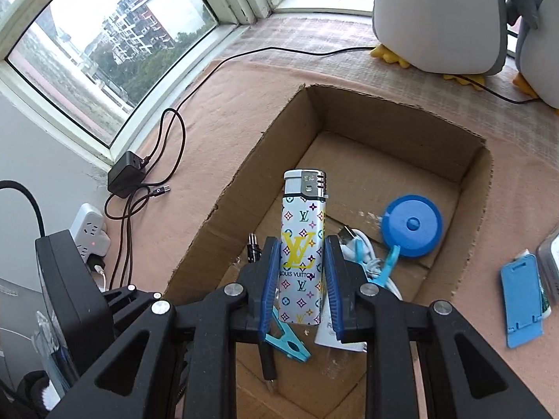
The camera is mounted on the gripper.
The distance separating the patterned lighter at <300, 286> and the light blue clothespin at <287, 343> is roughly 9 cm.
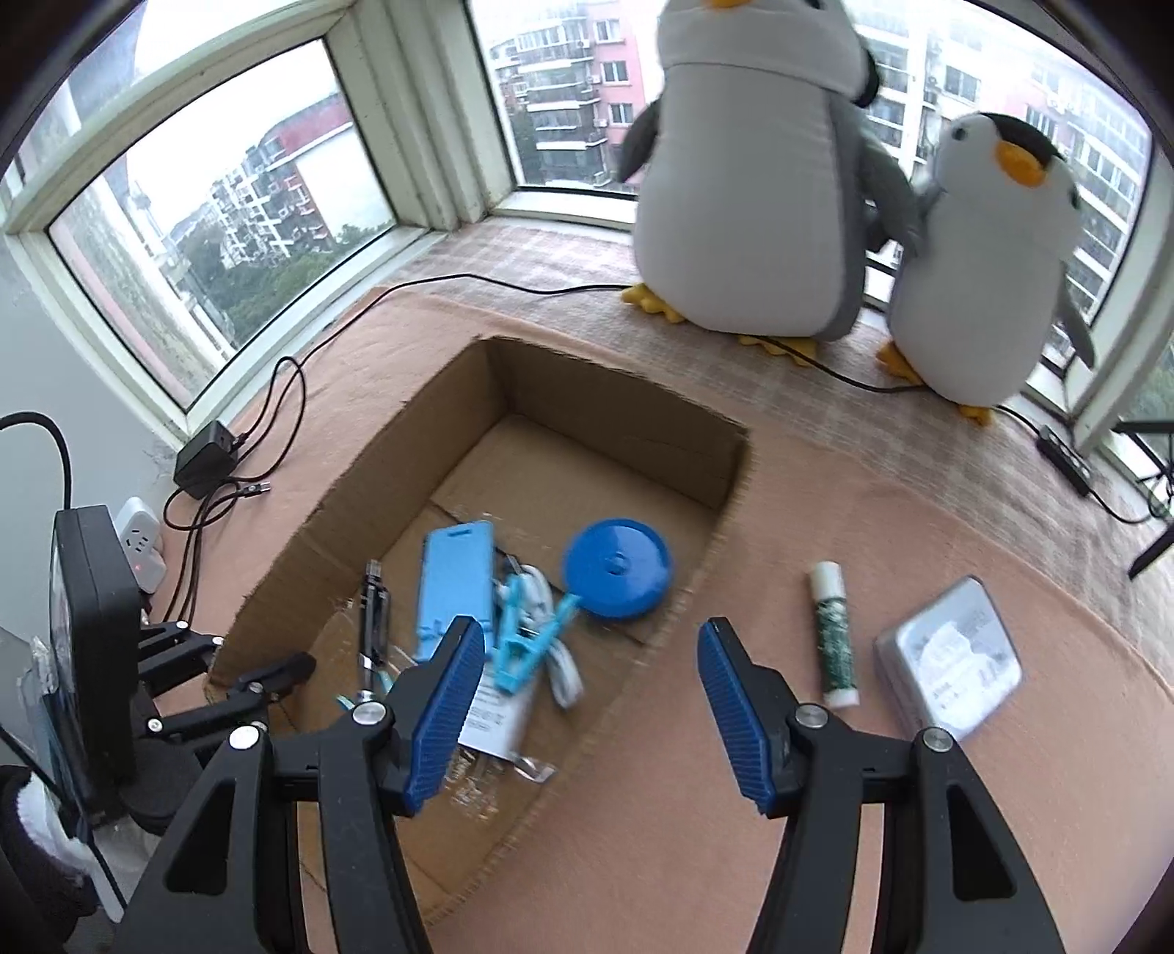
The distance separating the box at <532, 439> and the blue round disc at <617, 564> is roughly 11 cm.
